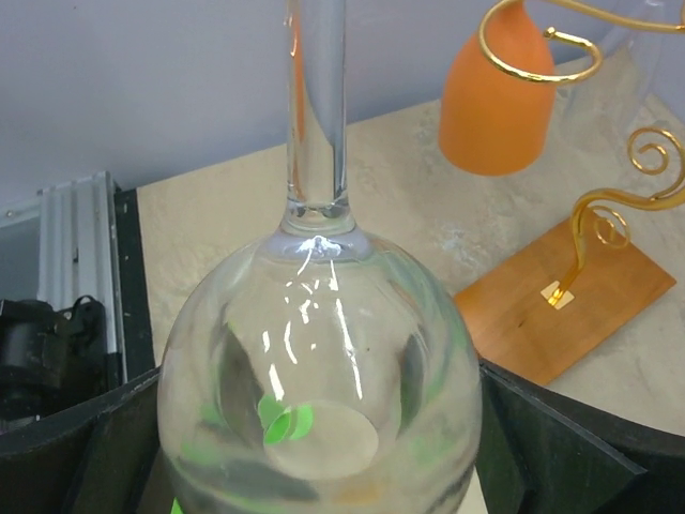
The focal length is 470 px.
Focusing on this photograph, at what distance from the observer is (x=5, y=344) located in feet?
1.177

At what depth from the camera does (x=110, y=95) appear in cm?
53.8

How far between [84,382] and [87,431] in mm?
433

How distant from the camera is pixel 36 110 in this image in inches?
20.66

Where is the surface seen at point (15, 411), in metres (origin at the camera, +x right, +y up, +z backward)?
(-0.275, -0.130, -0.379)

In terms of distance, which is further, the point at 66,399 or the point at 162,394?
the point at 66,399

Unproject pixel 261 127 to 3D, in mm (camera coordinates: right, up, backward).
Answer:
(-111, 177, -639)

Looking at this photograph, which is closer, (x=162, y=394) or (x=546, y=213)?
(x=162, y=394)

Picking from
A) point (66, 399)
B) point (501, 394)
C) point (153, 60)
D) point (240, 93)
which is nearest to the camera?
point (501, 394)

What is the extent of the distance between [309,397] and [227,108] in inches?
22.87

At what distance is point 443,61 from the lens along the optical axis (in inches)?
25.14

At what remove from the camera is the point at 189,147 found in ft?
2.071

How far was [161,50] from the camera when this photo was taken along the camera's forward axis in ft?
1.678

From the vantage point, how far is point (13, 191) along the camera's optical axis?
0.604 metres

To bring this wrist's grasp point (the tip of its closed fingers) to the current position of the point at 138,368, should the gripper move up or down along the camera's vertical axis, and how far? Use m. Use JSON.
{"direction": "down", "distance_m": 0.085}

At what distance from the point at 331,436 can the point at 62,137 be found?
61.9 centimetres

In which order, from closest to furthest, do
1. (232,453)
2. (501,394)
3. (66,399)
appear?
(232,453) → (501,394) → (66,399)

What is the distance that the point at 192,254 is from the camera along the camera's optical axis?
1.853 ft

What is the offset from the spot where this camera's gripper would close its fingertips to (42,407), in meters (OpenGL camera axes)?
(-0.257, -0.094, -0.249)

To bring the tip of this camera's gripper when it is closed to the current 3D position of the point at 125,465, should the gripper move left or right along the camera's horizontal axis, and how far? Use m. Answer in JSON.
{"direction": "left", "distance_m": 0.038}

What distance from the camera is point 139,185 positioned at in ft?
2.193

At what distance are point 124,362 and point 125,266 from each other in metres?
0.127

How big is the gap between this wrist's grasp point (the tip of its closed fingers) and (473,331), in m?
0.352

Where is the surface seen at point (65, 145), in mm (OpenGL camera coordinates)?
(-348, 141, -574)

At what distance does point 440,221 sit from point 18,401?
1.493 ft

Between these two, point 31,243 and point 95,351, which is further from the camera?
point 31,243

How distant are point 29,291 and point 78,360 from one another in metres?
0.167
